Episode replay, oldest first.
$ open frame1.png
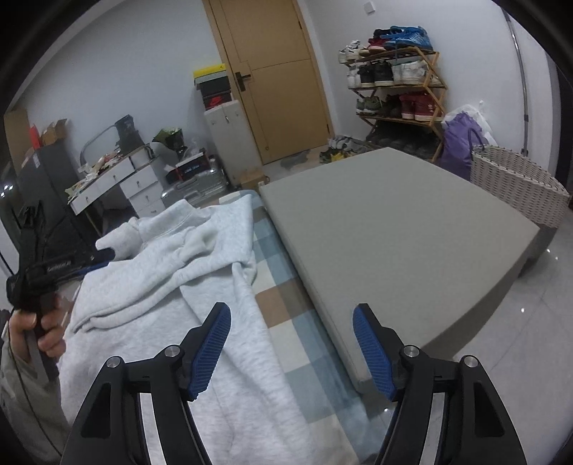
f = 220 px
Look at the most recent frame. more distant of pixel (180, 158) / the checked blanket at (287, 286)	pixel (180, 158)
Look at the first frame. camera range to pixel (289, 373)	20 centimetres
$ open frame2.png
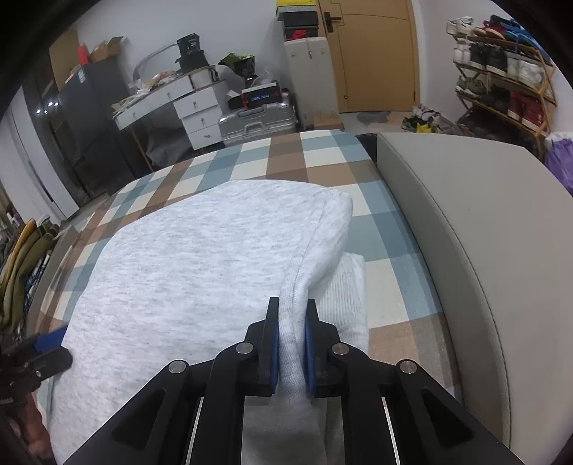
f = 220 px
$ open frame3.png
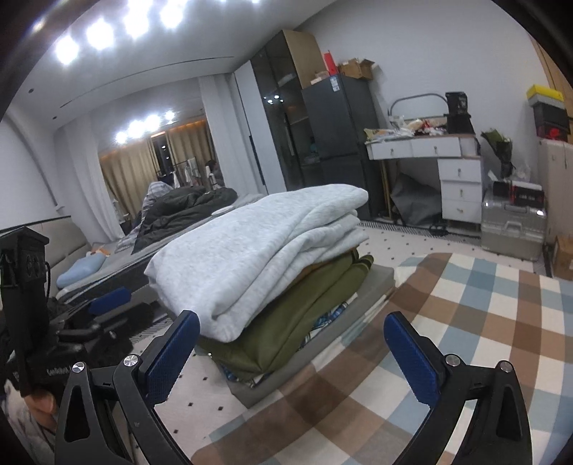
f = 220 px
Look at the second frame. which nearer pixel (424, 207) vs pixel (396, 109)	pixel (424, 207)
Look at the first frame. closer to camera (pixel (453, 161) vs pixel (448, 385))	pixel (448, 385)
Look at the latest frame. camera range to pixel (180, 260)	28 centimetres
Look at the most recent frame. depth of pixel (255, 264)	23 centimetres
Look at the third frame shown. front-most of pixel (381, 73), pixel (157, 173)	pixel (381, 73)
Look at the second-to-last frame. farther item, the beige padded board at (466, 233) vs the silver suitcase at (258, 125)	the silver suitcase
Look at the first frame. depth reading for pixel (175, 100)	151 centimetres
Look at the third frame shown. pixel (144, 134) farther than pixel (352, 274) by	296 centimetres
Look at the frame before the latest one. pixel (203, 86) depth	118 centimetres
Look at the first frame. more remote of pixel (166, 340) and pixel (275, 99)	pixel (275, 99)
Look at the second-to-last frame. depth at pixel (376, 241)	21 centimetres
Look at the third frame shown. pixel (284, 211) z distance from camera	34 centimetres
